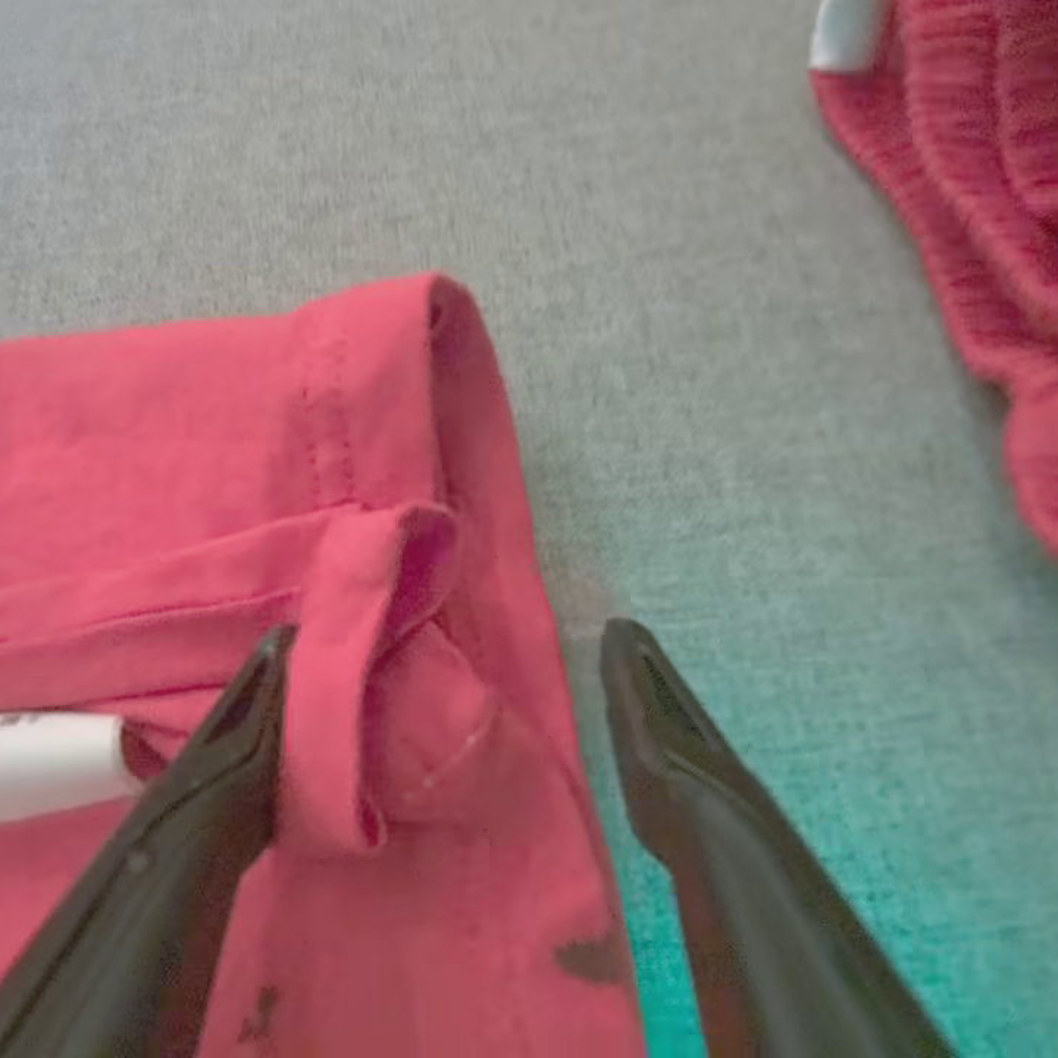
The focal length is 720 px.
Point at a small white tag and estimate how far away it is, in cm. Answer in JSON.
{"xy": [11, 766], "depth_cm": 8.8}
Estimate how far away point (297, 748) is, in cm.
8.4
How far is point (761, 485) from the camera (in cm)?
11.0
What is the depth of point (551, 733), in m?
0.096
